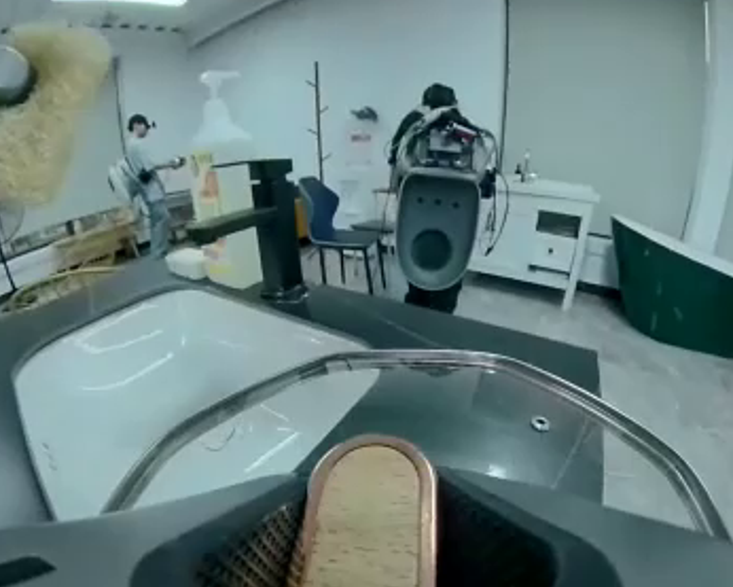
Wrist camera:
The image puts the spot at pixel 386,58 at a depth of 258cm.
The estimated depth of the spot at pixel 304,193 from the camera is 201cm.
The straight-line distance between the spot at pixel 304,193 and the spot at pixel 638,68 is 262cm.
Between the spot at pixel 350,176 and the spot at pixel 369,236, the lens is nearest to the spot at pixel 369,236.
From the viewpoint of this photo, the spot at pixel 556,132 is 218cm away.
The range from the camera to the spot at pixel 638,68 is 166cm.
